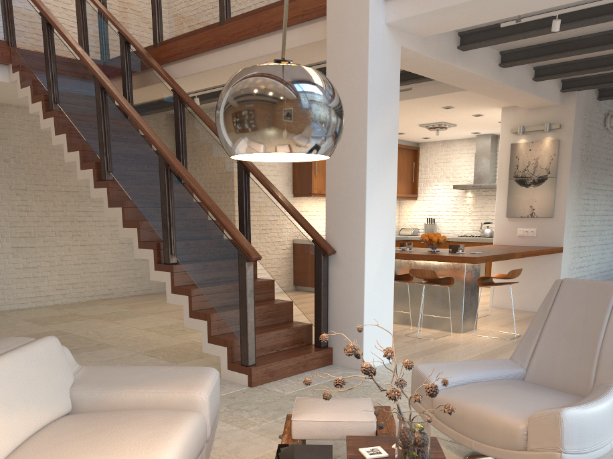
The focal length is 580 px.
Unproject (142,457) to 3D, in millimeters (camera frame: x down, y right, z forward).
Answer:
(884, -644, 2161)

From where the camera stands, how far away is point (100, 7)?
24.5 feet

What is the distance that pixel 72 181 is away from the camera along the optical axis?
9181 millimetres

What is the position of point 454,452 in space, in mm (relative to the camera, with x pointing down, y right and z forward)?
(1276, 858, 3198)

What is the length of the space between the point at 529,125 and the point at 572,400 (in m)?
6.14

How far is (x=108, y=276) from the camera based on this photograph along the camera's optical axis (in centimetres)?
957

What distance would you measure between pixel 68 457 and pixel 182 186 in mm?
3180

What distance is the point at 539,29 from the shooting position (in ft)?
17.8

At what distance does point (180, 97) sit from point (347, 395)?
12.4 ft

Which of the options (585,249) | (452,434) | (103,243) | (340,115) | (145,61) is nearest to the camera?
(340,115)

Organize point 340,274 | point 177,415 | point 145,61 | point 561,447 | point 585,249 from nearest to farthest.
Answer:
point 561,447
point 177,415
point 340,274
point 145,61
point 585,249

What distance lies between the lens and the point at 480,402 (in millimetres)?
2811

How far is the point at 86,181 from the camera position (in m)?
9.35

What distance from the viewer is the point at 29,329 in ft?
22.9

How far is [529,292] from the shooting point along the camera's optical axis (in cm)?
825

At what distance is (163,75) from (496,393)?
16.8 ft

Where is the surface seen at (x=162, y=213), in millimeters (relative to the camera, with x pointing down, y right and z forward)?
(-133, -1263, 5247)

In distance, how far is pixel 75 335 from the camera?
663 cm

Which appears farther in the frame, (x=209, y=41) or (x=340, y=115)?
(x=209, y=41)

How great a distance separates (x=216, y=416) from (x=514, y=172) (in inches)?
260

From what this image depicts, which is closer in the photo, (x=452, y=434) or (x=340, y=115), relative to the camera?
(x=340, y=115)

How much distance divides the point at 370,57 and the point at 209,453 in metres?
3.33

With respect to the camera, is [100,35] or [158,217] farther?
[100,35]
